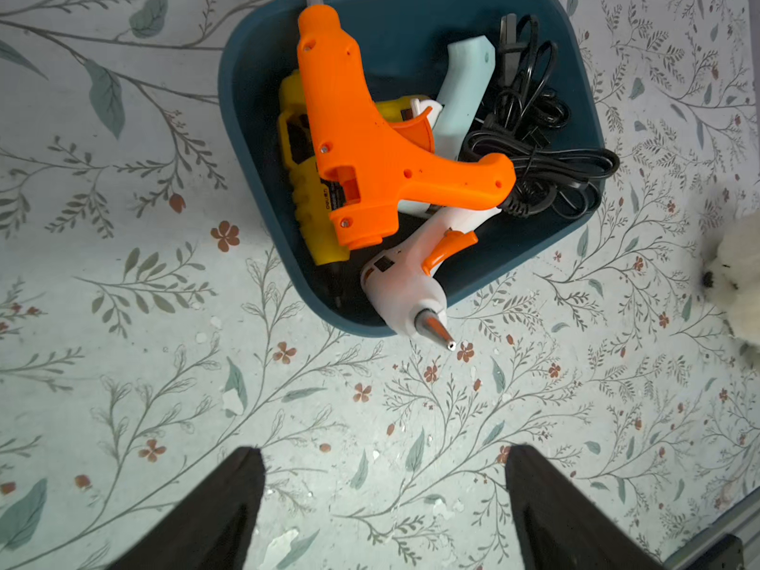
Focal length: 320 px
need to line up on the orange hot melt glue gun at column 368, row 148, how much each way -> 0.011 metres to the left, then 0.073 metres up
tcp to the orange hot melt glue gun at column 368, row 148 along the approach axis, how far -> 0.096 metres
